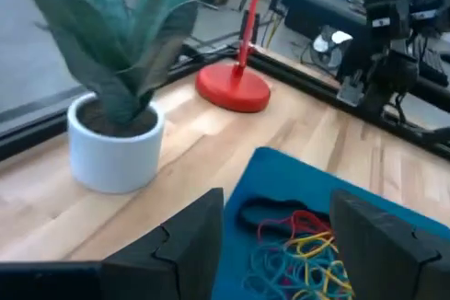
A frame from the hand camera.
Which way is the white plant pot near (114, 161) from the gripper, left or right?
left
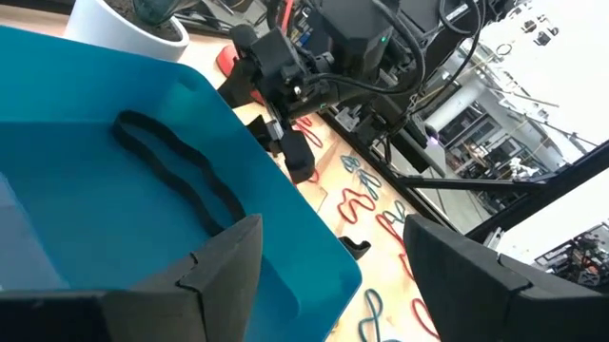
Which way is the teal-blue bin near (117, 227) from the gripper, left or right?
left
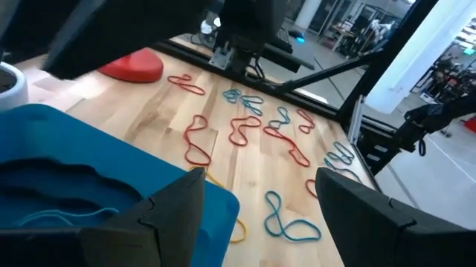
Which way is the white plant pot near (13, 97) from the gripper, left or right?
left
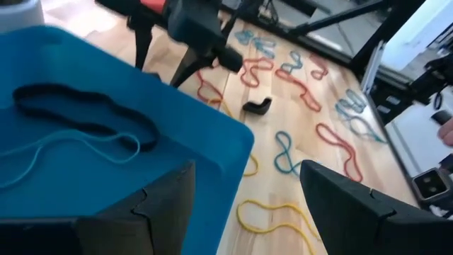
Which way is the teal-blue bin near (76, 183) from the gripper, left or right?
left
